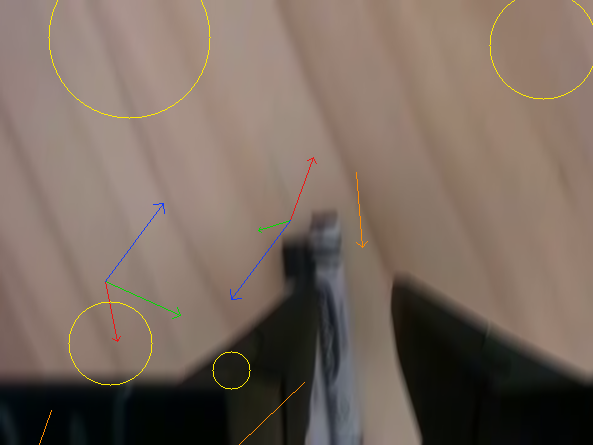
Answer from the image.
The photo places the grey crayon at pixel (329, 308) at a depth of 4.8 inches.
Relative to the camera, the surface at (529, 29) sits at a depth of 4.8 inches.
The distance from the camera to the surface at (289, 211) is 5.1 inches.
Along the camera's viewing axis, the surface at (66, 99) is 5.3 inches out.
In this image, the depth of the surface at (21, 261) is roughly 5.4 inches.
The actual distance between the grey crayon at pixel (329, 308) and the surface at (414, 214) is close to 1.6 inches.
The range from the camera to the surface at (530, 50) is 4.8 inches.
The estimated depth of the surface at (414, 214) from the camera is 5.0 inches.
